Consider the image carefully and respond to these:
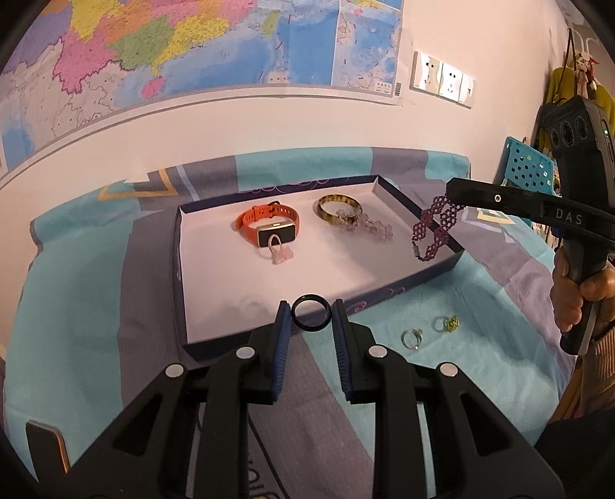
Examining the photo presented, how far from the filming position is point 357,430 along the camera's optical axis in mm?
127

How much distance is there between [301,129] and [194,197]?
208 mm

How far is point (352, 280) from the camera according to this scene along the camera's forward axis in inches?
9.07

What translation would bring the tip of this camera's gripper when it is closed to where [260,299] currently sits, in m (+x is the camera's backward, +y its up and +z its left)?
(-0.074, -0.012, 0.044)

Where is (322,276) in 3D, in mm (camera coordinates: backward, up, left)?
(-231, -29, -13)

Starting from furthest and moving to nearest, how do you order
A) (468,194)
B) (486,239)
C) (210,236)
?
(486,239) → (210,236) → (468,194)

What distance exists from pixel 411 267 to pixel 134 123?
1.388ft

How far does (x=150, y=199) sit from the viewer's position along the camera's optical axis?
307mm

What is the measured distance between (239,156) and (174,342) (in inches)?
11.15

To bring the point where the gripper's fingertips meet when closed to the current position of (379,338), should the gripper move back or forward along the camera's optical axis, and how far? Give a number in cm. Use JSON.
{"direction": "forward", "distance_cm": 5.5}

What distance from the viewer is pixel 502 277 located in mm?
244

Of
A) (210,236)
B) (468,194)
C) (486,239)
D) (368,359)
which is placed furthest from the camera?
(486,239)

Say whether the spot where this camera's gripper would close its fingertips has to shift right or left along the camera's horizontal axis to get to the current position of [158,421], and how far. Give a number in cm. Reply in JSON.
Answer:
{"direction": "left", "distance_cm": 4.1}

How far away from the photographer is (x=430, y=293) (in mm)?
223

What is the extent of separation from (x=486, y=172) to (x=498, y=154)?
0.106m

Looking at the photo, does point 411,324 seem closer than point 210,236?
Yes

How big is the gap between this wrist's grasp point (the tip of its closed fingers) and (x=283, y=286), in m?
0.091

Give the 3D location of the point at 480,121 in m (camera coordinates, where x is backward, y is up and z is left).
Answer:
(-0.486, 0.371, -0.504)

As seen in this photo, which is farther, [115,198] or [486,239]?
[486,239]

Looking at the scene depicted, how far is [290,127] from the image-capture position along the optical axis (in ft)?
1.146

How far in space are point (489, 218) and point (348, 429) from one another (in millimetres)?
432

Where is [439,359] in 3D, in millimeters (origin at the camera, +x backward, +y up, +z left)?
(-169, -99, -114)

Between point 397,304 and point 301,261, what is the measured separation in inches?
4.17

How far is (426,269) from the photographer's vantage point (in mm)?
208

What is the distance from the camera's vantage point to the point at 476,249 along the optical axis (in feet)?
0.934

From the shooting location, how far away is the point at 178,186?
1.034ft

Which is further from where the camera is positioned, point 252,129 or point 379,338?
point 252,129
